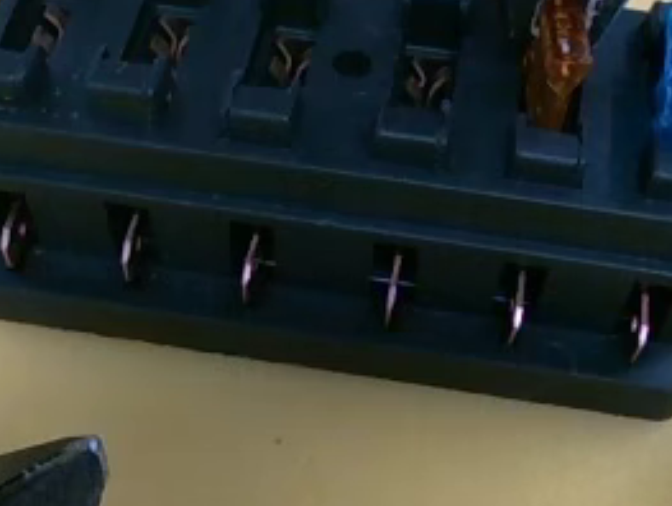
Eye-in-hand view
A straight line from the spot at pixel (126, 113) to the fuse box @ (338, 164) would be 2.4 cm long.
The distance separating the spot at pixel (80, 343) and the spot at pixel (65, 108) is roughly 3.2 cm.
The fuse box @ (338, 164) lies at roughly 11.1 cm from the camera.
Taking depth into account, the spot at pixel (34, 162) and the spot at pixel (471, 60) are 5.2 cm apart.
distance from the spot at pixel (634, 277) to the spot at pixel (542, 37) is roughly 2.8 cm
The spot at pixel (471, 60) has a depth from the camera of 12.2 cm.
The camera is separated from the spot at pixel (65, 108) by 11.7 cm.
